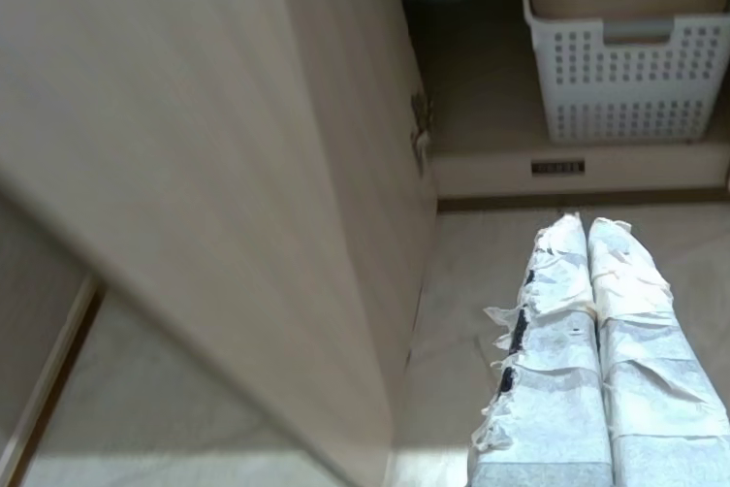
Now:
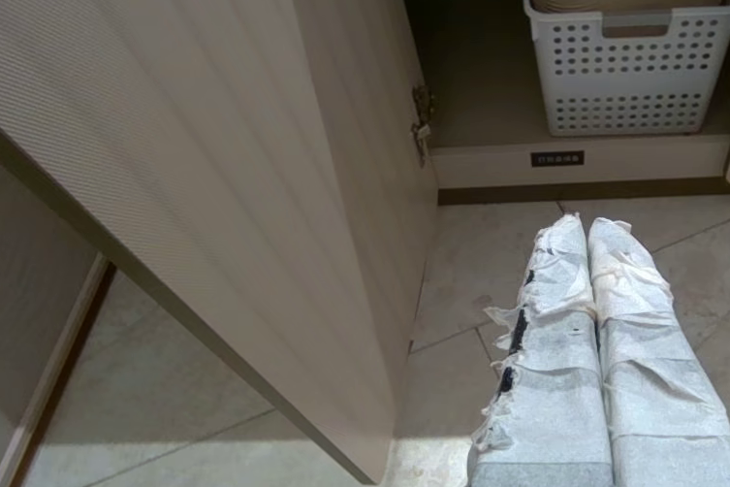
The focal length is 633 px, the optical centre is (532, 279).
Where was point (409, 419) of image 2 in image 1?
[407, 431]
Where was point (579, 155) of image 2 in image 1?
[580, 163]
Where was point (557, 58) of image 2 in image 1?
[558, 66]
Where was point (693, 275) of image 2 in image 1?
[695, 285]
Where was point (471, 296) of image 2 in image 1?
[471, 305]
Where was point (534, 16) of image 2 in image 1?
[535, 23]
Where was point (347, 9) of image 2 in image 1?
[345, 19]
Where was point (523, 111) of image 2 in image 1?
[524, 117]
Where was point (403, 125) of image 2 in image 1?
[402, 134]
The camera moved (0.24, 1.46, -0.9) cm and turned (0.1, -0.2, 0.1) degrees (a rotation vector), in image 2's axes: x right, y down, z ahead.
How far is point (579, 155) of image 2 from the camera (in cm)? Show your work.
In image 1: (580, 163)
Lens distortion: small
With the camera's turn undone = (580, 163) rotated by (-0.1, 0.2, -0.1) degrees = (582, 164)
Parallax in y = 164 - 155 = 9 px, too small to triangulate
Estimated depth: about 85.2 cm
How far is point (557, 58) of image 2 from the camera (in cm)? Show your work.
In image 1: (558, 66)
Lens distortion: small
With the camera's turn undone = (558, 66) rotated by (-0.1, 0.2, -0.1) degrees = (560, 67)
Parallax in y = 67 - 58 = 9 px, too small to triangulate
Estimated depth: about 78.5 cm
